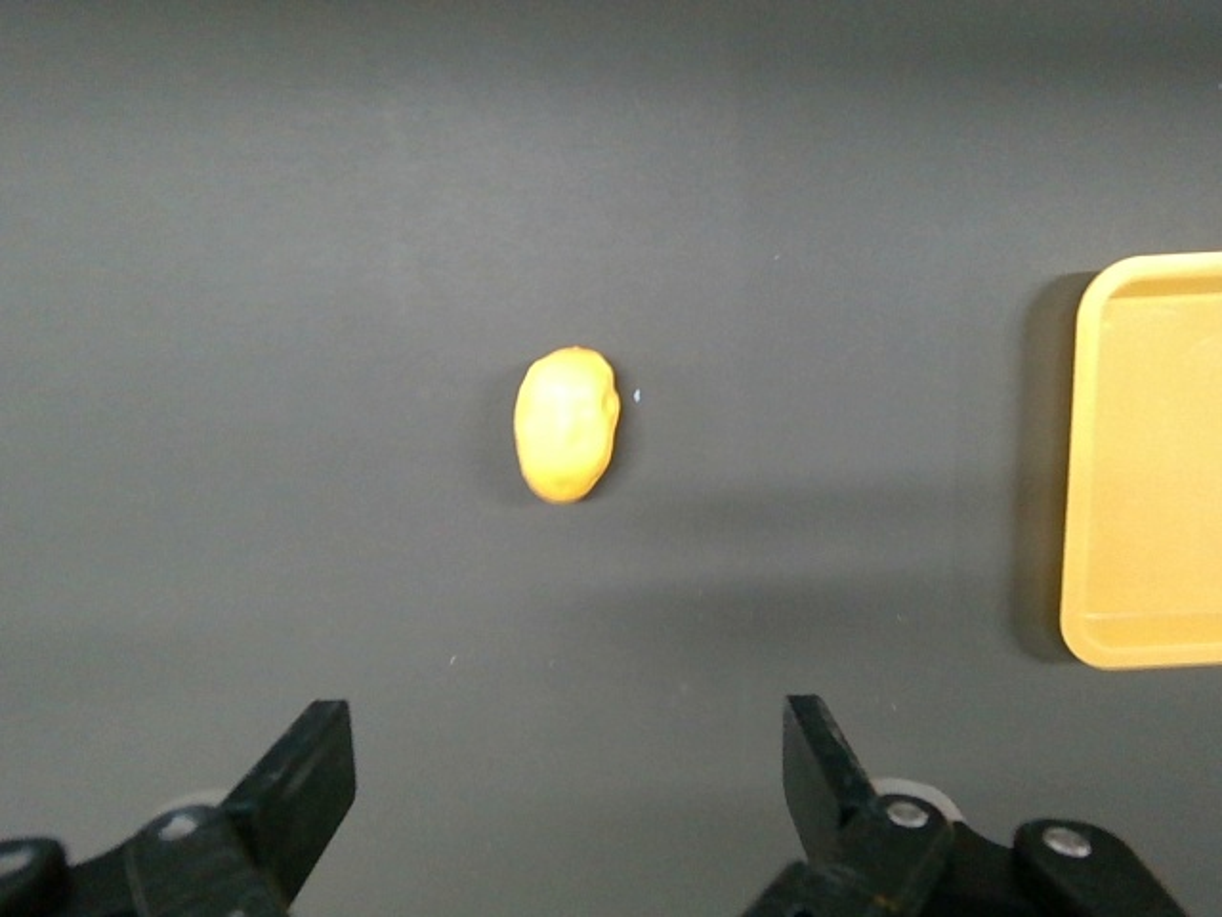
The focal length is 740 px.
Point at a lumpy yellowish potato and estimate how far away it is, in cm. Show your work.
Position in the image: (566, 411)
Edge pixels: (551, 502), (578, 345)
Size in the image = sqrt((578 - 551)**2 + (502 - 345)**2) = 159 px
Actual size ~ 9.4 cm
Depth = focal length * actual size / size in the image = 740 * 9.4 / 159 = 43.7 cm
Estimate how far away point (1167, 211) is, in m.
0.457
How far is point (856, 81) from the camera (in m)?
0.443
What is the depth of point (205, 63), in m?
0.437
